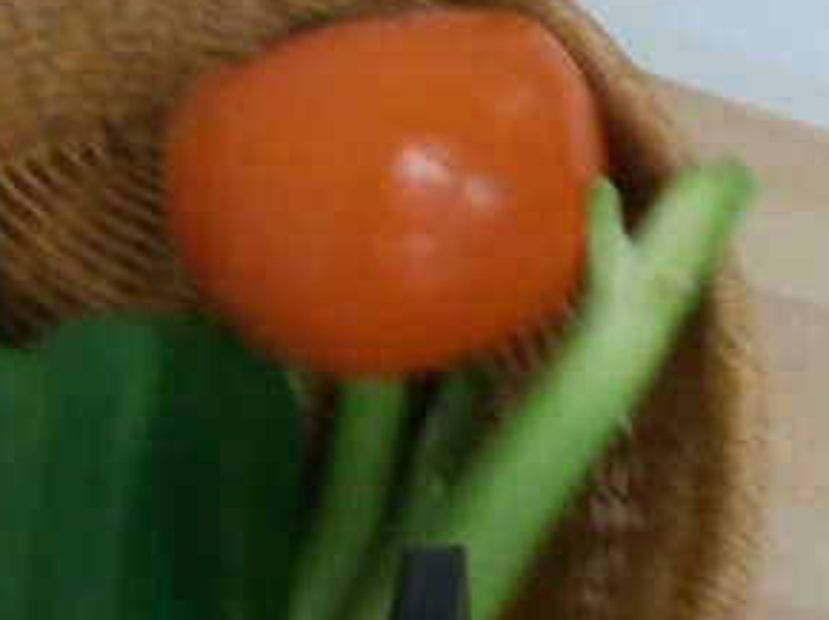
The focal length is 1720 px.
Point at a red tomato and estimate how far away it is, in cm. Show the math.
Position in the image: (381, 178)
Opposite edges: (181, 247), (605, 141)
Span in the image = √((605 − 181)² + (247 − 141)²) = 437 px
True span ≈ 8.2 cm
Distance = focal length × true span ÷ span in the image = 1720 × 8.2 ÷ 437 = 32.3 cm
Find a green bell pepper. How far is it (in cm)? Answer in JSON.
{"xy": [95, 501], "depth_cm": 30.6}
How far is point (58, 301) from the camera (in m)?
0.400
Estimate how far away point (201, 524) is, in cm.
31.7
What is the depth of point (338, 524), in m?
0.366
